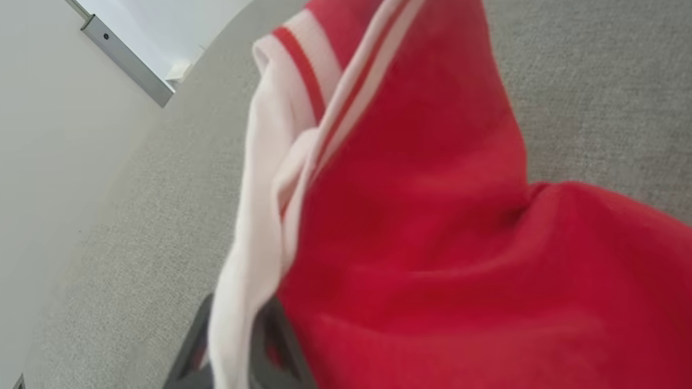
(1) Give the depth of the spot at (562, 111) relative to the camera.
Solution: 20.8 cm
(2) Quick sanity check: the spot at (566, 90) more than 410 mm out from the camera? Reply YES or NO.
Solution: NO
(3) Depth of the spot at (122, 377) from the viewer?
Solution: 25.6 cm
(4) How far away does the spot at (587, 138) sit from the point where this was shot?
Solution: 19.4 cm
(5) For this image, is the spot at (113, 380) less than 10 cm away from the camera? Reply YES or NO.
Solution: NO
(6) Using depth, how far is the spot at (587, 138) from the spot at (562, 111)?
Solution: 1.8 cm
